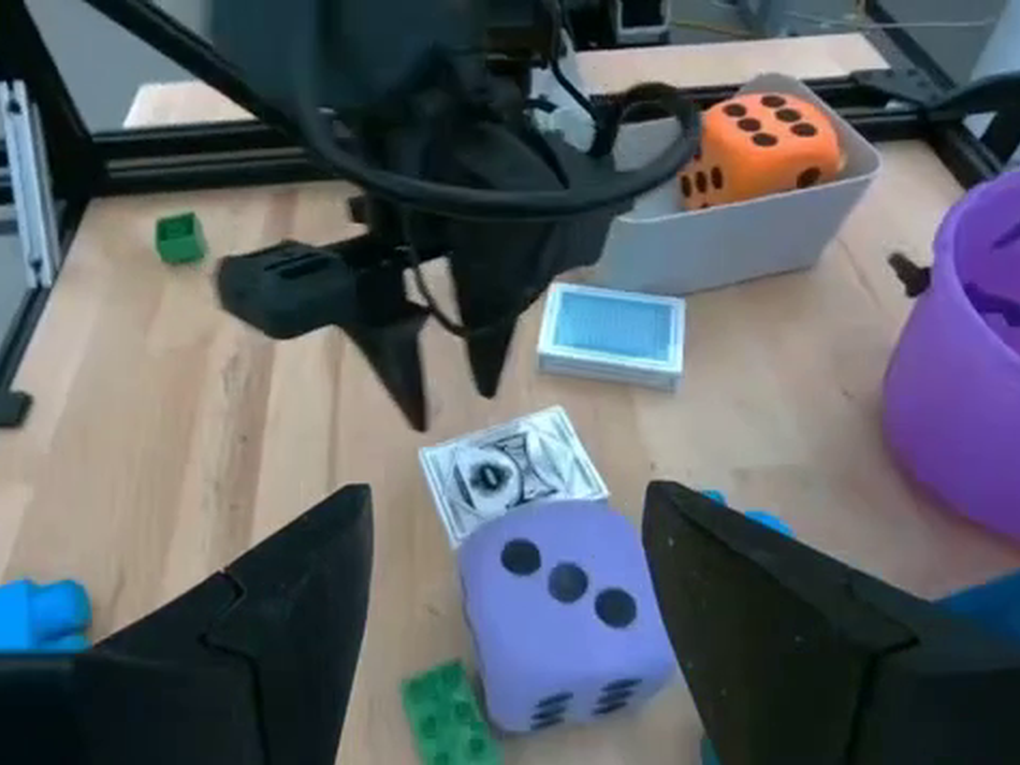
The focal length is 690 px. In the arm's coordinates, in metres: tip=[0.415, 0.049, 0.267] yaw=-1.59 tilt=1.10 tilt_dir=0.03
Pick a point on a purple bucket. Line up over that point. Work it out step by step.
Purple bucket: pixel (1006, 366)
Spot straight below the gripper: below the picture
Error right in the picture ≈ 0.215 m
Error up in the picture ≈ 0.141 m
Picture right, in the arm's axes = (cos(yaw), sin(yaw)) = (cos(-1.59), sin(-1.59)) = (-0.019, -1.000)
Picture up, in the arm's axes = (-sin(yaw), cos(yaw)) = (1.000, -0.019)
Move = error right * picture right + error up * picture up = 0.215 * (-0.019, -1.000) + 0.141 * (1.000, -0.019) = (0.137, -0.218) m
Goal = tip + move = (0.415, 0.049) + (0.137, -0.218) = (0.552, -0.169) m
Distance to move = sqrt(0.137^2 + (-0.218)^2) = 0.257 m
Lined up already (within 0.02 m)? 0.257 >= 0.02, so no
